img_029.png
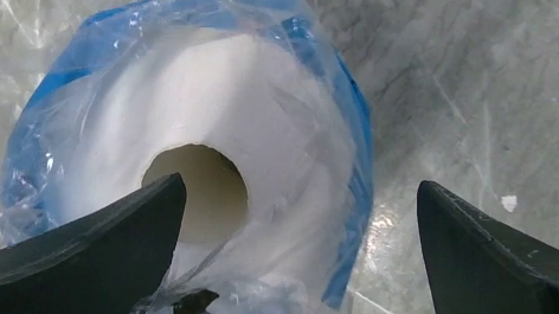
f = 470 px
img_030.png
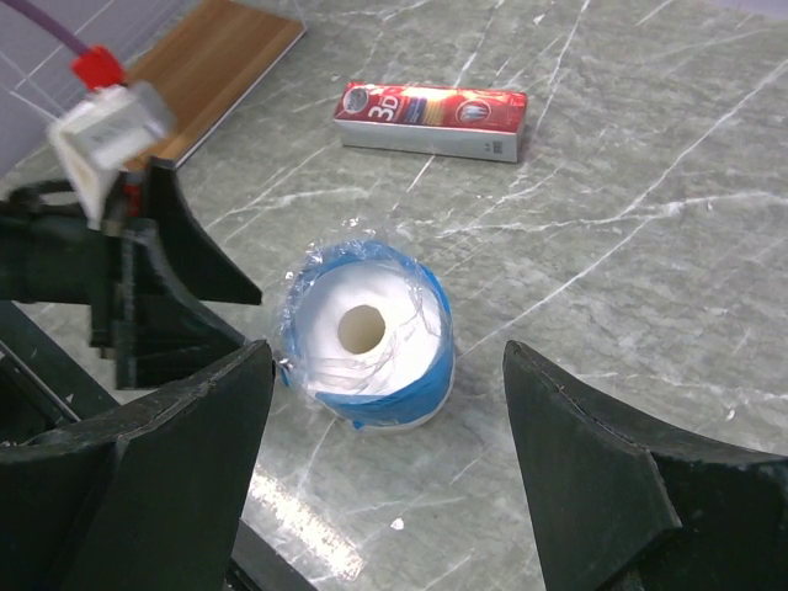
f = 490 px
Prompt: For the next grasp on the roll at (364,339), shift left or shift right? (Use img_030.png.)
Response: Confirmed: left.

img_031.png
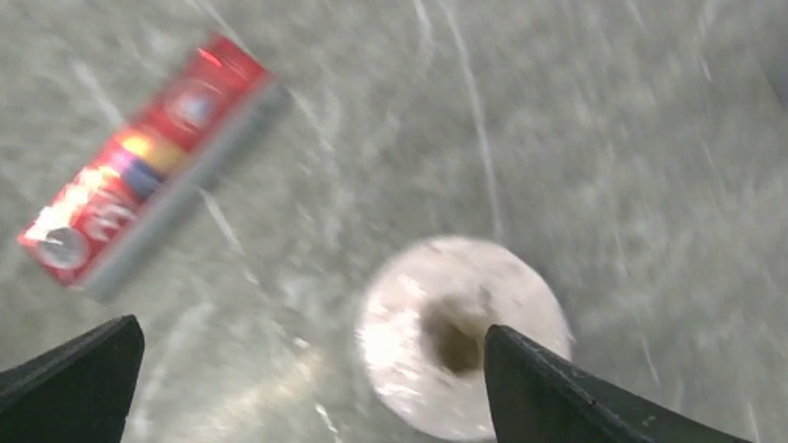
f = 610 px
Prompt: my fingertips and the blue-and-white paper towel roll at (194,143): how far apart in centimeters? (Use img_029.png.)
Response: My estimate: 3.6 centimetres.

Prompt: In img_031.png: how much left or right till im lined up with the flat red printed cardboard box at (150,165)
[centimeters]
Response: Around 11.9 centimetres to the left.

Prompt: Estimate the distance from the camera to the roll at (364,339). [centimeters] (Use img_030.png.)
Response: Depth: 32.6 centimetres.

